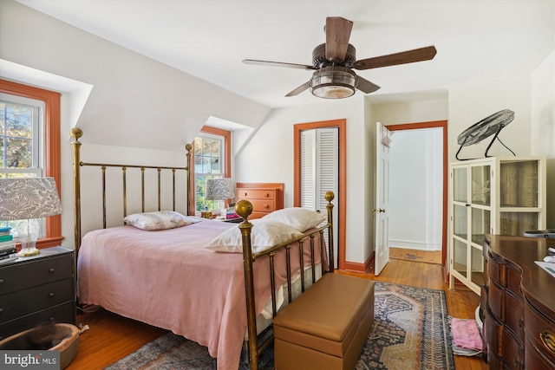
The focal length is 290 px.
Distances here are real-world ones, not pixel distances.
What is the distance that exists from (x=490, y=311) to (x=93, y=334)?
2.90m

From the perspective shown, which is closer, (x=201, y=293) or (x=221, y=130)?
(x=201, y=293)

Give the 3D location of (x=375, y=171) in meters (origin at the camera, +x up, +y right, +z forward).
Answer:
(0.21, 1.46, 4.28)

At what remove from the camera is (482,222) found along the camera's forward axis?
2900 mm

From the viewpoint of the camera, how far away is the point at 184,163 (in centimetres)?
401

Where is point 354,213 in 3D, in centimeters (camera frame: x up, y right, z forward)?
(-40, 106, 396)

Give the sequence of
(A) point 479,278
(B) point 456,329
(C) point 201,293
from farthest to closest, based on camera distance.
(A) point 479,278 > (B) point 456,329 > (C) point 201,293

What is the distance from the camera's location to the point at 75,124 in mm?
2729

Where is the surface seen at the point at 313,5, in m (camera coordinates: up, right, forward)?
(1.17, 0.24, 1.87)

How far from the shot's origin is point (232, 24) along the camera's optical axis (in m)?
2.10

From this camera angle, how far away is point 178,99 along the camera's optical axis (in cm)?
328

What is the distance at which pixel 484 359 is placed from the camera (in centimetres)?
203

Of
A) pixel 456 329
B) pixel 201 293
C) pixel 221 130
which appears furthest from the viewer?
pixel 221 130

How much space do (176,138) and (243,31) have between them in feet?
6.38

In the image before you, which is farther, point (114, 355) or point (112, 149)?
point (112, 149)

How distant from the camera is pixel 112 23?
82.7 inches

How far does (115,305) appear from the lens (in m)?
2.29

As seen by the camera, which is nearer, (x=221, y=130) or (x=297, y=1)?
(x=297, y=1)

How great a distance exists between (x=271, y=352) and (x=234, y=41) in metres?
2.47

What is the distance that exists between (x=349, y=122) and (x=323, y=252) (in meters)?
2.04

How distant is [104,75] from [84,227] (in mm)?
1490

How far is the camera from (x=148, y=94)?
299 centimetres

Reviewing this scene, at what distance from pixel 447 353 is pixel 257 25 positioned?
2808mm
